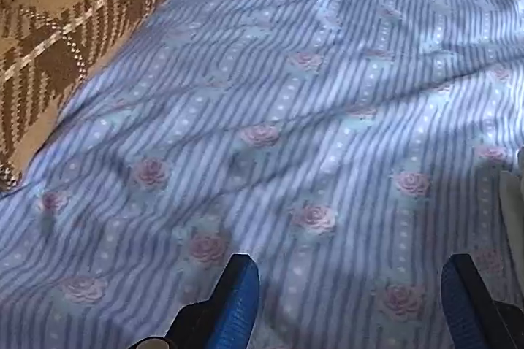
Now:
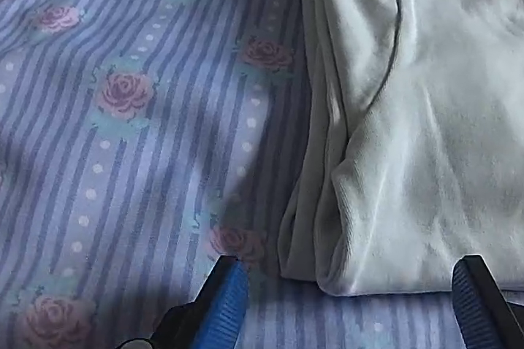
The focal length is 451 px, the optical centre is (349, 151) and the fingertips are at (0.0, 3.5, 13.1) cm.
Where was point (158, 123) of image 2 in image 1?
[427, 323]
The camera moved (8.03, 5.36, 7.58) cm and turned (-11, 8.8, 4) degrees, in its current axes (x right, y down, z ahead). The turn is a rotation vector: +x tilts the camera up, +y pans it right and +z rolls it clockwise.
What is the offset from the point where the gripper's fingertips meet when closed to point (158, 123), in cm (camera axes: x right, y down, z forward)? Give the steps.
Match in image 1: (427, 323)
Lens distortion: too large to triangulate
Estimated depth: about 15.6 cm
Right of the camera: about -7.1 cm
Down from the camera: about -1.0 cm
From the fingertips = (right, down, depth) - fingertips = (-7.1, -1.0, 15.6) - (0.0, 3.5, 13.1) = (-7.1, -4.5, 2.5) cm
Is that point where the fingertips would close? no
